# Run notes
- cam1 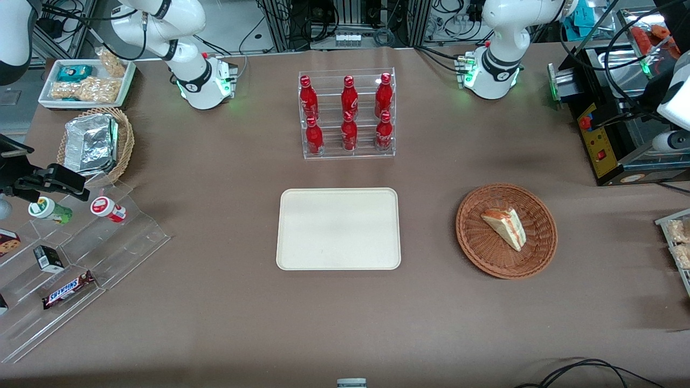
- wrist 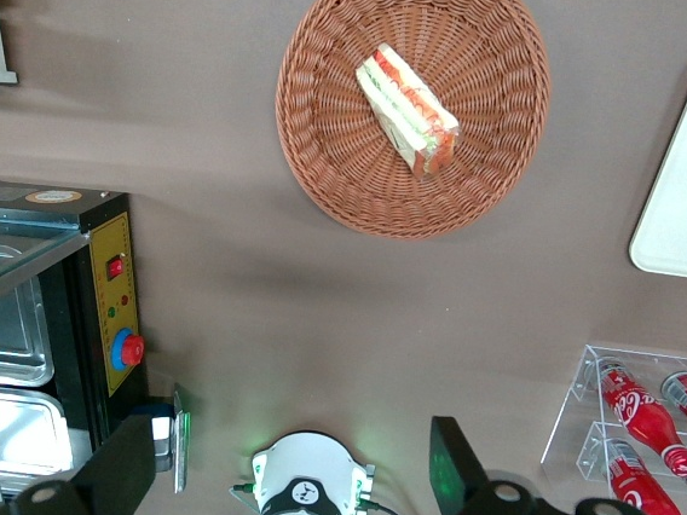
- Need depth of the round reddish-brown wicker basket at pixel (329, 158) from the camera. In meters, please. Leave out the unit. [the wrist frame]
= 0.577
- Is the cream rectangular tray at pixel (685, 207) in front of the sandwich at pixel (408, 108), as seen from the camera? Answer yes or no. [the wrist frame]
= no
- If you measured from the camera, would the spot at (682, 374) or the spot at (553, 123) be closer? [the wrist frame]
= spot at (553, 123)
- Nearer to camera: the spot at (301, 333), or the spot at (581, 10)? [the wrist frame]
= spot at (581, 10)
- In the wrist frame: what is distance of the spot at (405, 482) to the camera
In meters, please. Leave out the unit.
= 0.779
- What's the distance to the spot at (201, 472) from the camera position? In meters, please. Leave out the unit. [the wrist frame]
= 0.796
